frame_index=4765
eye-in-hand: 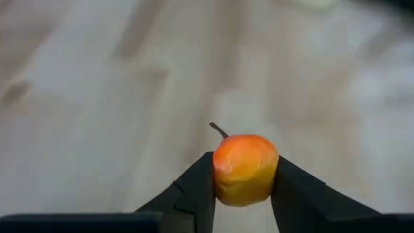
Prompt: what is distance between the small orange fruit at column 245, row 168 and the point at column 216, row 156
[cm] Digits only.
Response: 1.3

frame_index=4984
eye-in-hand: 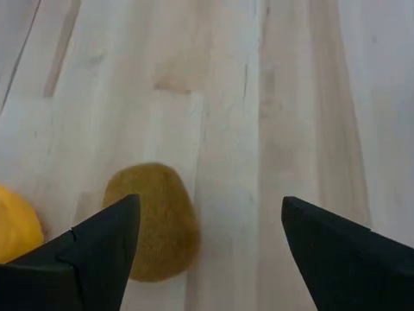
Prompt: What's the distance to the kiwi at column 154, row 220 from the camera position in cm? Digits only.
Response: 15.2

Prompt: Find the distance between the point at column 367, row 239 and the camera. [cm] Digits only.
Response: 7.2

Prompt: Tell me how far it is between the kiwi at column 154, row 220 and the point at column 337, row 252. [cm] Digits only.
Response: 10.0

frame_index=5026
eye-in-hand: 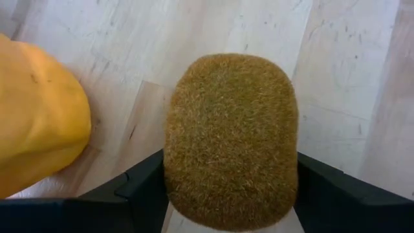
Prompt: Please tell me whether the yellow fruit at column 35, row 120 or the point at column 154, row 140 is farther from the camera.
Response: point at column 154, row 140

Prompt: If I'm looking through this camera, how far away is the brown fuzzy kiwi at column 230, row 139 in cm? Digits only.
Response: 7.7

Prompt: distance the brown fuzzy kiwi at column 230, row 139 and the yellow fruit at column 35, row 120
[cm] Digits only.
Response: 7.8

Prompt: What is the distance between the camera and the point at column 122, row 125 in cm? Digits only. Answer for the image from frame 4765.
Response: 16.2

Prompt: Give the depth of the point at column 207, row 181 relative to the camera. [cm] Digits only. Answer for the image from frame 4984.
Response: 21.1

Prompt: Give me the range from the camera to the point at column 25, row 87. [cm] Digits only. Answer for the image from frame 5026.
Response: 8.3

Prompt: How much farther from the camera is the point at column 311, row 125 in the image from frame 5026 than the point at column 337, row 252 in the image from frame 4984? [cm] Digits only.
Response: 4.1

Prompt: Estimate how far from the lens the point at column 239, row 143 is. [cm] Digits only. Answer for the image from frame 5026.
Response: 7.6

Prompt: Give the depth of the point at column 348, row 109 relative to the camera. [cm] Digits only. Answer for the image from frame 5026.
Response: 11.6

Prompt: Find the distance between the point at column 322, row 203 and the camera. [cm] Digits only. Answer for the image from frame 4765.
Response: 6.1

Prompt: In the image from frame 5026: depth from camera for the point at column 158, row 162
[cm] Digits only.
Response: 8.3

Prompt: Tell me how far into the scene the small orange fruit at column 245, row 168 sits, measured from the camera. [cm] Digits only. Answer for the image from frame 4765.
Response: 8.5

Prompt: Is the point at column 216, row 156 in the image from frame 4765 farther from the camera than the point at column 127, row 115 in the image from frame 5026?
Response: No

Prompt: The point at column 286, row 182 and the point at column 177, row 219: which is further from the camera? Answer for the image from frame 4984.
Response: point at column 286, row 182

